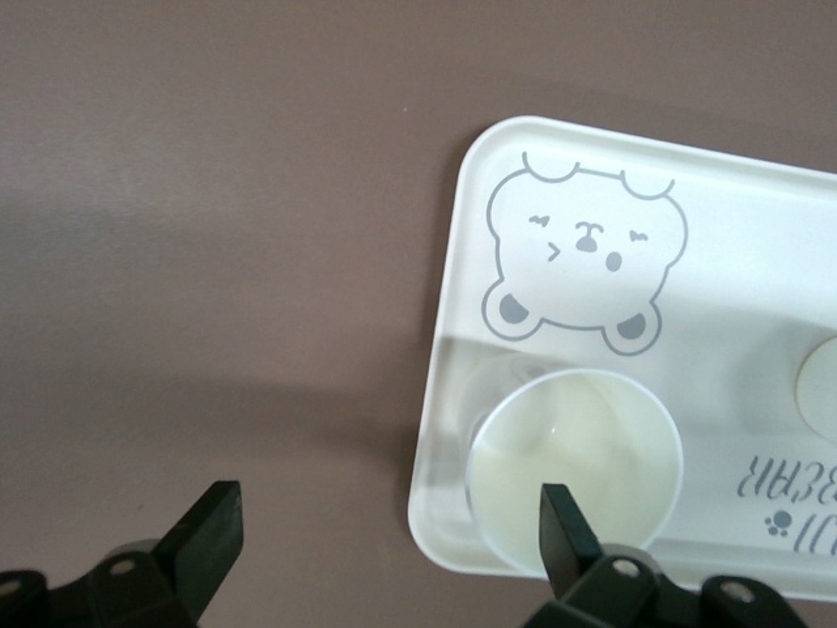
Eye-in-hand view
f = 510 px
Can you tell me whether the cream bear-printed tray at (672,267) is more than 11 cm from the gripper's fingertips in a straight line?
yes
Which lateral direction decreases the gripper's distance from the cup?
right
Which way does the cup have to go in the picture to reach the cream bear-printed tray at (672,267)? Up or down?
up
